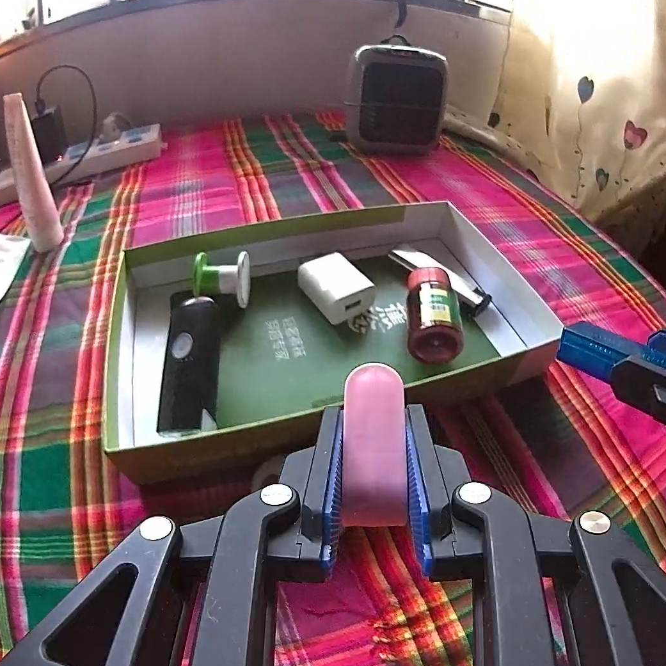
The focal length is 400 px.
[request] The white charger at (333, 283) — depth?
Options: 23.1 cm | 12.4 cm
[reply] 23.1 cm
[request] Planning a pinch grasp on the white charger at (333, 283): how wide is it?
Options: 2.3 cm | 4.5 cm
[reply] 4.5 cm
